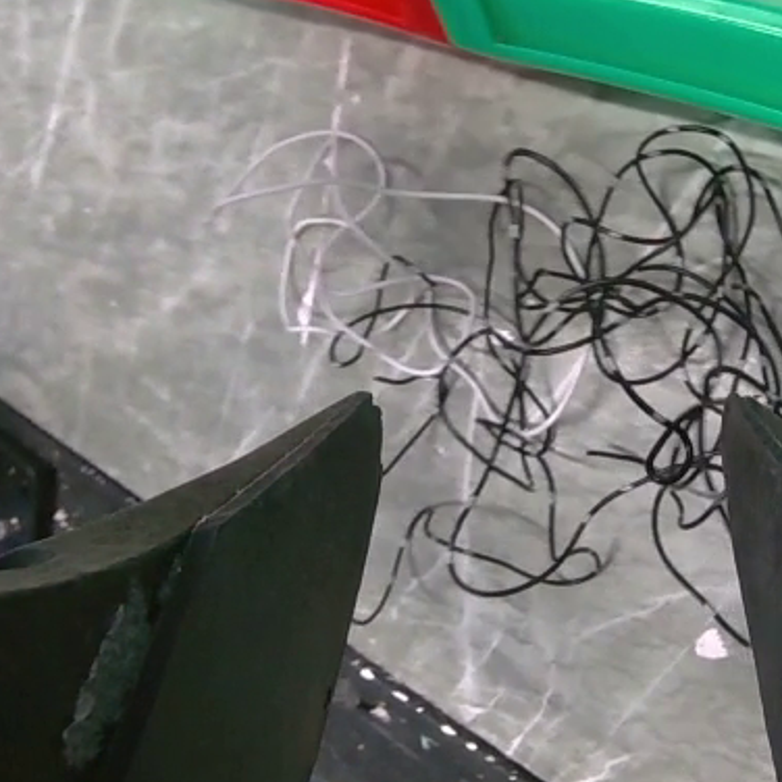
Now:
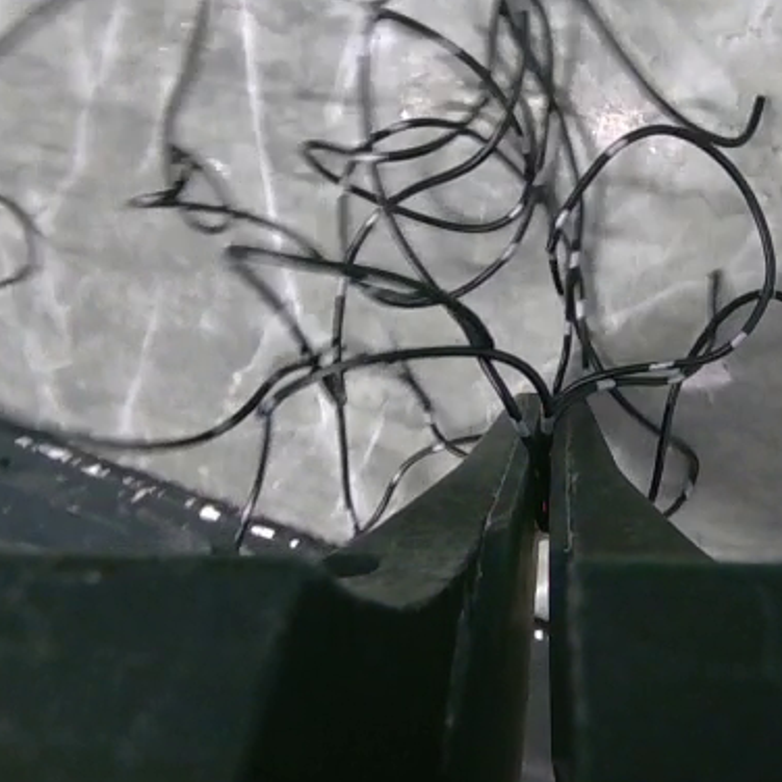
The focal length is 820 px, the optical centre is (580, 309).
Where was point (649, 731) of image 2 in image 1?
on the gripper
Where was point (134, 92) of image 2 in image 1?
[403, 396]
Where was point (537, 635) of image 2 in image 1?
on the gripper
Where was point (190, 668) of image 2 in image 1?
on the gripper
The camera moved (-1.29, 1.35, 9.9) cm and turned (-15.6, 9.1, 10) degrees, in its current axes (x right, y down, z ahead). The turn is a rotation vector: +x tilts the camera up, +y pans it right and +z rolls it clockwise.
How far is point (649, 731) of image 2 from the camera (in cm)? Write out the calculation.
Match in image 1: it moves with the camera, so can't triangulate
Depth ≈ 3.0 cm
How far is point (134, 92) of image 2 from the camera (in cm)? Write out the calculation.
Match in image 1: (403, 396)
Lens distortion: small
With the camera's turn undone = (403, 396) rotated by (15.6, -9.1, -10) degrees = (259, 214)
Disparity in x = 259 − 134 = 125 px
Pixels from centre = 259 − 580 = -321 px
Depth = (focal length × move right − pixels from centre × move ahead) / disparity = (820 × (-1.29) − (-321) × 9.9) / 125 = (-1057.8 − (-3177.9)) / 125 = 2120.1 / 125 = 17.0 cm
